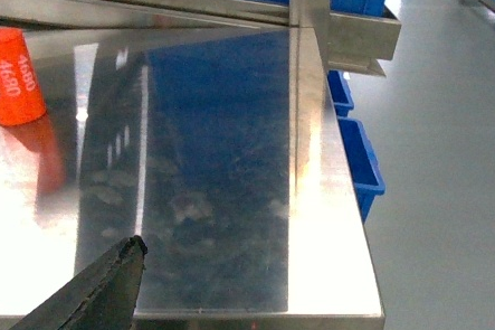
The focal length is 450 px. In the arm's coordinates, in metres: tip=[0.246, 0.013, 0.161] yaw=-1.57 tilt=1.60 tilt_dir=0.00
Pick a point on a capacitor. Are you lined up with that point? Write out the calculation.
Capacitor: pixel (8, 76)
Where the gripper would land if it went straight down: below the picture
Error right in the picture ≈ -0.263 m
Error up in the picture ≈ 0.309 m
Picture right, in the arm's axes = (cos(yaw), sin(yaw)) = (cos(-1.57), sin(-1.57)) = (0.001, -1.000)
Picture up, in the arm's axes = (-sin(yaw), cos(yaw)) = (1.000, 0.001)
Move = error right · picture right + error up · picture up = -0.263 · (0.001, -1.000) + 0.309 · (1.000, 0.001) = (0.309, 0.263) m
New position = tip + move = (0.246, 0.013) + (0.309, 0.263) = (0.555, 0.276) m
Distance to move = √(0.309² + 0.263²) = 0.406 m
Lined up (within 0.02 m)? 0.406 ≥ 0.02, so no
